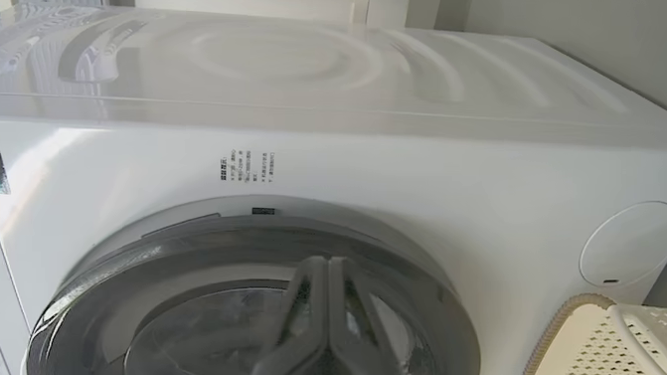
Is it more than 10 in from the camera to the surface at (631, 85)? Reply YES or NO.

YES

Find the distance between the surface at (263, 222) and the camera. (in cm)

about 38.3 cm

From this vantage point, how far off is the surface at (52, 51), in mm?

about 476 mm

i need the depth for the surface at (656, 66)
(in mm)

about 547 mm

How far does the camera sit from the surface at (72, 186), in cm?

about 38.7 cm

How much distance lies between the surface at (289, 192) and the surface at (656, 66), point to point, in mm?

about 441 mm

